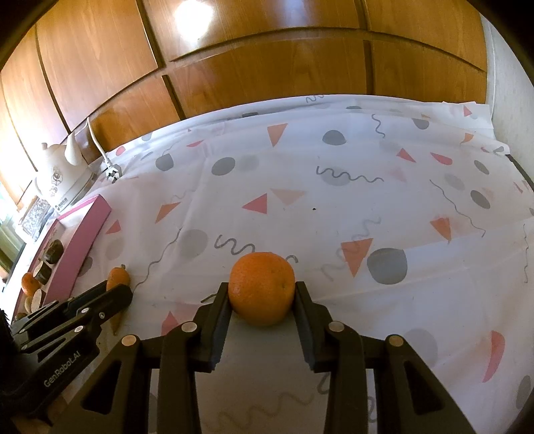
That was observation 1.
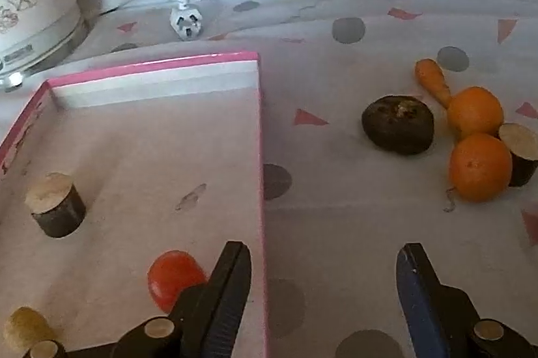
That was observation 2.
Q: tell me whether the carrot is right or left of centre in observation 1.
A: left
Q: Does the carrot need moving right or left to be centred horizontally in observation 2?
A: left
